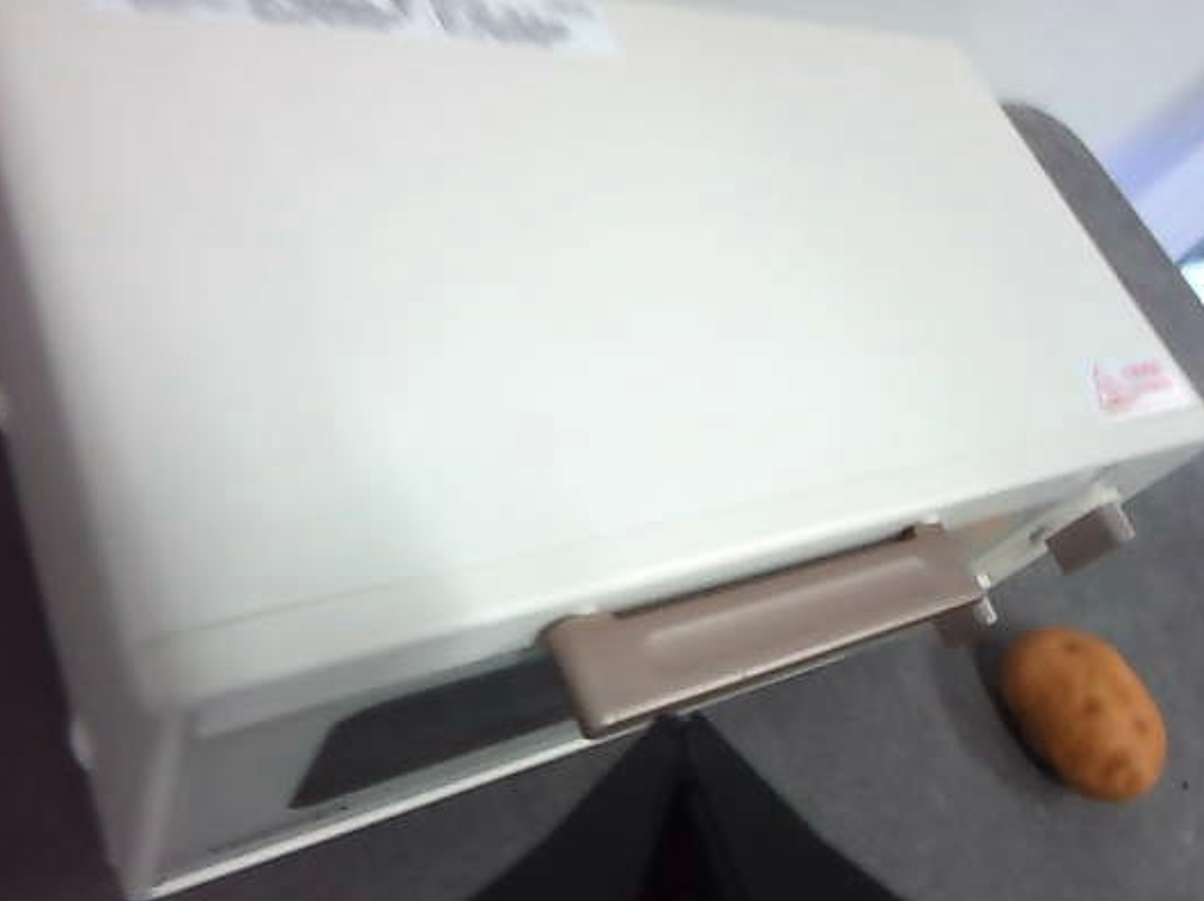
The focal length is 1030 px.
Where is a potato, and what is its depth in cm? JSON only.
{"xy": [1084, 711], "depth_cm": 50.0}
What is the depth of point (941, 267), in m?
0.34
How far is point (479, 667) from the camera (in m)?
0.24
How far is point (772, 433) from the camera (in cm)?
27.3
